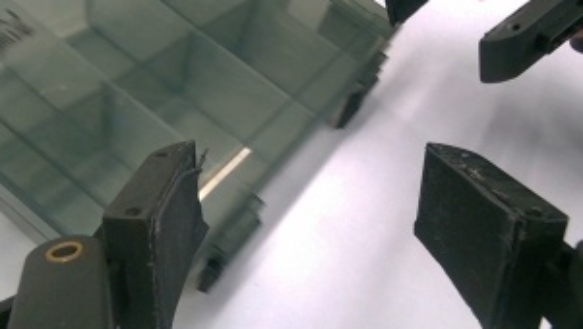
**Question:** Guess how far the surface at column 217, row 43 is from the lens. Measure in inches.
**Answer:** 7.7 in.

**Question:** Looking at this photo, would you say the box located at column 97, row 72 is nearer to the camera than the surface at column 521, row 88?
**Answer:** Yes.

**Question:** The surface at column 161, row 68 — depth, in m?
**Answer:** 0.175 m.

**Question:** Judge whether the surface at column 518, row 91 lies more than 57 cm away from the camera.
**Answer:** No.

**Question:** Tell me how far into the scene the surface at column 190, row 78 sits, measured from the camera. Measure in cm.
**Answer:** 19.4 cm.

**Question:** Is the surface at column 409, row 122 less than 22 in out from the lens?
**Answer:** Yes.

